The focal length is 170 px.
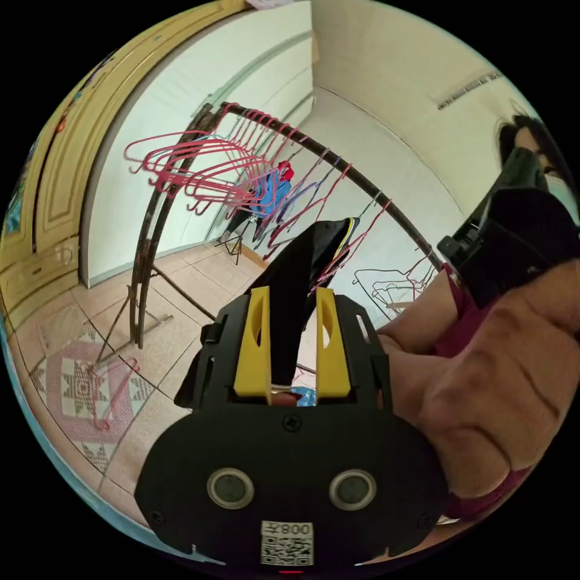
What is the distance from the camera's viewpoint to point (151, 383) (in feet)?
3.503

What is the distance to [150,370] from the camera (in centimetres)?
113.8

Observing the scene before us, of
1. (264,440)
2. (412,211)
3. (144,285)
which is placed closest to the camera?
(264,440)

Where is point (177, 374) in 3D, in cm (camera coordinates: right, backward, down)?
(-108.5, -130.0, 75.3)

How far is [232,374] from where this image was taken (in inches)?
2.61

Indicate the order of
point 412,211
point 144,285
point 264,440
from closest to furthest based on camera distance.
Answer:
point 264,440
point 144,285
point 412,211

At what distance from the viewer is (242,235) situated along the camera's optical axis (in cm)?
372.2

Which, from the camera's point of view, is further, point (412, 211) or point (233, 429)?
point (412, 211)

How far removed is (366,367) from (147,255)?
44.58 inches

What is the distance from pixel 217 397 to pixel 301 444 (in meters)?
0.037

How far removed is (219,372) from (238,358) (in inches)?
0.43

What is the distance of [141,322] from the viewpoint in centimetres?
101.6

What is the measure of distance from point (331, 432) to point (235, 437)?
31 mm

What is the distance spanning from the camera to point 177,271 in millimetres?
2281

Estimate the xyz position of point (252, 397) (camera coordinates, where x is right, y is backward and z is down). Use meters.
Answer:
(-0.016, -0.062, 0.042)

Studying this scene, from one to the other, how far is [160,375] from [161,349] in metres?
0.279

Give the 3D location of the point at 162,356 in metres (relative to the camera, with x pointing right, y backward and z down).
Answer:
(-1.263, -1.316, 0.596)

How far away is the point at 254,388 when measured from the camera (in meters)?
0.062

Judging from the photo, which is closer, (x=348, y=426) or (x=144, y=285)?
(x=348, y=426)

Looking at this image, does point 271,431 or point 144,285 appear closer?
point 271,431

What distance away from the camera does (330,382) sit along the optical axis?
2.55 inches

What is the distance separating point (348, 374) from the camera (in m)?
0.067
